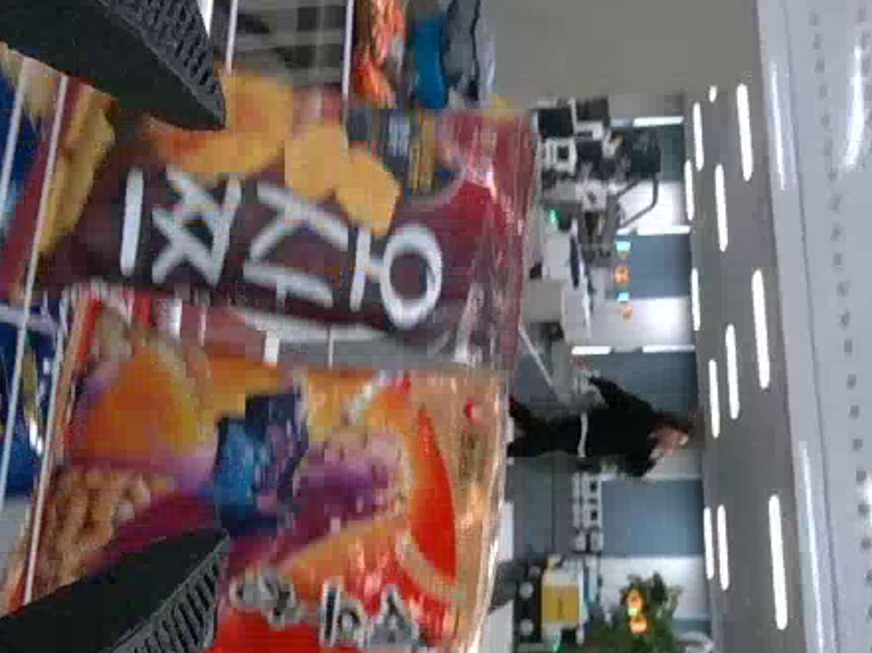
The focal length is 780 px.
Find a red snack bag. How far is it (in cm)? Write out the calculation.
Position in the image: (352, 483)
Opposite edges: (55, 456), (491, 553)
Span in the image = sqrt((491 - 55)^2 + (553 - 456)^2) = 447 px
Actual span: about 20.4 cm
Distance from the camera = focal length * actual span / span in the image = 780 * 20.4 / 447 = 35.6 cm
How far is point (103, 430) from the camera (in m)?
0.350
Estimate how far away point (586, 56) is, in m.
2.371
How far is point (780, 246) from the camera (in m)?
0.405
